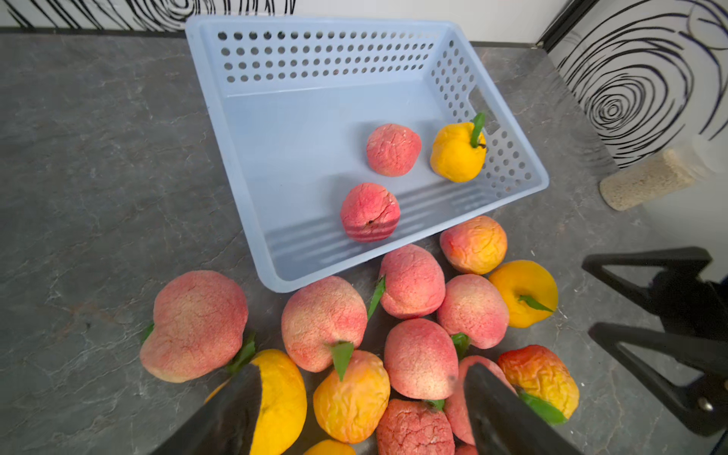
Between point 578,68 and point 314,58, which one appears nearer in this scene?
point 314,58

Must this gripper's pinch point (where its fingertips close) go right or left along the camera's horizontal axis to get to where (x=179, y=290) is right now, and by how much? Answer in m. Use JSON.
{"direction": "left", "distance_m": 0.134}

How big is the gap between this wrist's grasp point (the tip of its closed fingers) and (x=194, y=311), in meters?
0.145

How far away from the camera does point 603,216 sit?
0.453m

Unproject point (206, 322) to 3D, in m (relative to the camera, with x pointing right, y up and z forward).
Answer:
(-0.110, -0.061, 0.181)

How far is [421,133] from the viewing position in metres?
0.381

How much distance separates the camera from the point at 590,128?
1.762 feet

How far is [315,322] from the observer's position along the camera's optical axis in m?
0.197

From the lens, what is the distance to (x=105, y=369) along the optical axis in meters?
0.202

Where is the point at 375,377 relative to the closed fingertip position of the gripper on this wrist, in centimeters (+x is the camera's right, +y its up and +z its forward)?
(1.1, -5.9, 10.6)

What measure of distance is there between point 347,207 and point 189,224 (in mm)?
158

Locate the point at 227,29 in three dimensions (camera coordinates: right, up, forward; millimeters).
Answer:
(-133, 186, 252)

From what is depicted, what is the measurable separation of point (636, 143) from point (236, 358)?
0.803 m

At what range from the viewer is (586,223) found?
0.434 m

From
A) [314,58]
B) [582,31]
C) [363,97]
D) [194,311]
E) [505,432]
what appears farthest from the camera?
[582,31]

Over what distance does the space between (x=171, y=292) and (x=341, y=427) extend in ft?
0.512

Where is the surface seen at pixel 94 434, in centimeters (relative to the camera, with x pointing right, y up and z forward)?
(-19.8, -14.3, 18.9)

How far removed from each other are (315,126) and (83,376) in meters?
0.309

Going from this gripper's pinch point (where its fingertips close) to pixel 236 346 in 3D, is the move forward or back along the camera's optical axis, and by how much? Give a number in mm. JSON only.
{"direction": "forward", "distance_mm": 101}

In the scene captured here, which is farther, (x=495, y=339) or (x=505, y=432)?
(x=495, y=339)

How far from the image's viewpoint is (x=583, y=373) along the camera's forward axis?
334 millimetres

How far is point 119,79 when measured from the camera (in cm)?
28.0

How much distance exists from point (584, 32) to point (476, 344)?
72.4 cm

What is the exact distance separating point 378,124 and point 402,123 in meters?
0.040

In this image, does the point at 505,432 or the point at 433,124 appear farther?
the point at 433,124

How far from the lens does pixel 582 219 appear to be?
434 mm

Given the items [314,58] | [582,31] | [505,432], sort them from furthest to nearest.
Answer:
[582,31], [314,58], [505,432]
